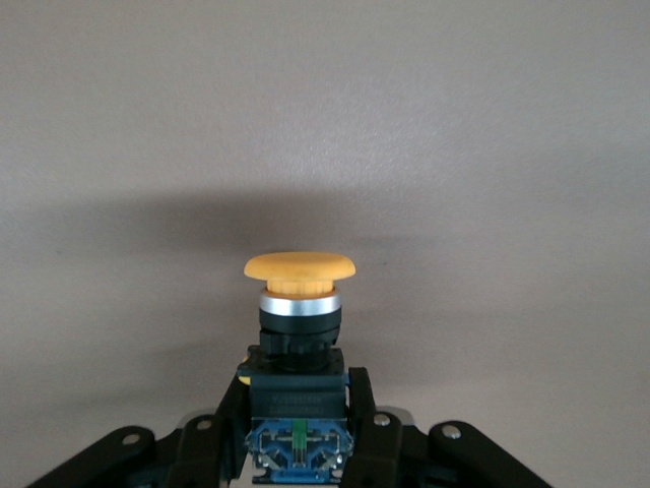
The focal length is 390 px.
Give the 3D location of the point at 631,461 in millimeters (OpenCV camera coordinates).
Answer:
(172, 122, 222)

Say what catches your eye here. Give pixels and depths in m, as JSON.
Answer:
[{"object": "orange cap", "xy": [299, 268], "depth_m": 0.137}]

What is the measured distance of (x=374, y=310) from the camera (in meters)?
0.20

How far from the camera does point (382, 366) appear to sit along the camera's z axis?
0.20m

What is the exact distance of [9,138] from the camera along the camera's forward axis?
174 millimetres

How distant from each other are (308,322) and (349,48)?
124 mm

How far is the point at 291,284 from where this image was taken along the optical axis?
13.9 cm

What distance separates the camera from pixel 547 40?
0.596ft

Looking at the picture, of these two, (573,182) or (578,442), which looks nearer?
(573,182)

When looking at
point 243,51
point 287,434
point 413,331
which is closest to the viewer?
point 287,434

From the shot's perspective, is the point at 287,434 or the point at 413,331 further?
the point at 413,331

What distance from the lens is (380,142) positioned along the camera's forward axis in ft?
0.60

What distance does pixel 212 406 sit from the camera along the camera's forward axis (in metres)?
0.20

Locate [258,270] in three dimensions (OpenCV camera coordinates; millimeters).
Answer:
(-25, 9, 142)

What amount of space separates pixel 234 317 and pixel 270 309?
6.3cm

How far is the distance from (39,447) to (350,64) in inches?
9.60

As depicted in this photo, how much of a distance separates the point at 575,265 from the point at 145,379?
0.23 meters

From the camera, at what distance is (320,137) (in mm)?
182
